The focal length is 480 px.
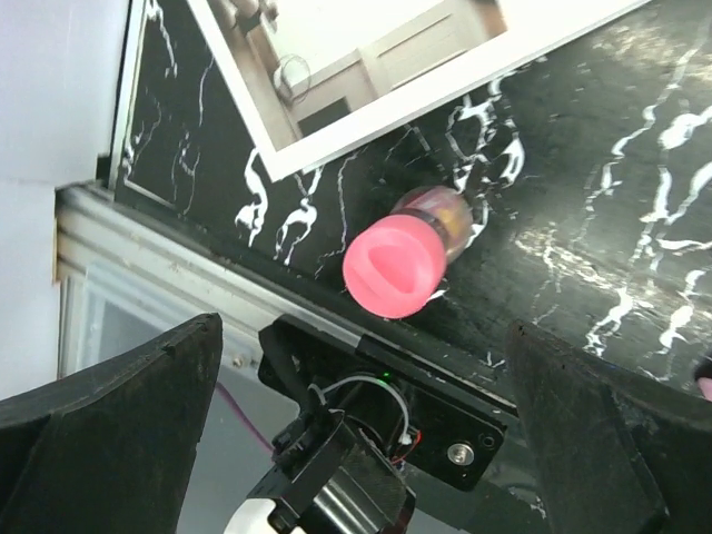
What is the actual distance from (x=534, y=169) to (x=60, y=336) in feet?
1.54

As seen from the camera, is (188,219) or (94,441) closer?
(94,441)

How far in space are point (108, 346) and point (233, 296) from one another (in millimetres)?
160

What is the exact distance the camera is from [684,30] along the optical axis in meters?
0.24

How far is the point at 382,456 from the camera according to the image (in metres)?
0.28

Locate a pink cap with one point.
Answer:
(394, 266)

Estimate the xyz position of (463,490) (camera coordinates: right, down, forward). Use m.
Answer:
(0.087, 0.180, 0.381)

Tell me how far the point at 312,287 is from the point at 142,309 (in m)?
0.18

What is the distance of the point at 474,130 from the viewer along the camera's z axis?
295 mm

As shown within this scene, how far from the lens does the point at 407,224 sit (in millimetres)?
210

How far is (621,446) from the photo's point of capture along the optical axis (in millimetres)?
81

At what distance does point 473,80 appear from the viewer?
0.25 meters

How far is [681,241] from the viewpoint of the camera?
0.898ft

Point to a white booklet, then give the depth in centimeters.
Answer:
[384,56], 26.5 centimeters

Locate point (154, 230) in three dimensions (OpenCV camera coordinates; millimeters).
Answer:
(-171, -31, 412)

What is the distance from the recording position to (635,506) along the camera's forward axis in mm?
77

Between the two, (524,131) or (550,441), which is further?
(524,131)

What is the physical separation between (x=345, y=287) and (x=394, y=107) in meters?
0.14

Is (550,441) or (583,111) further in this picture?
(583,111)
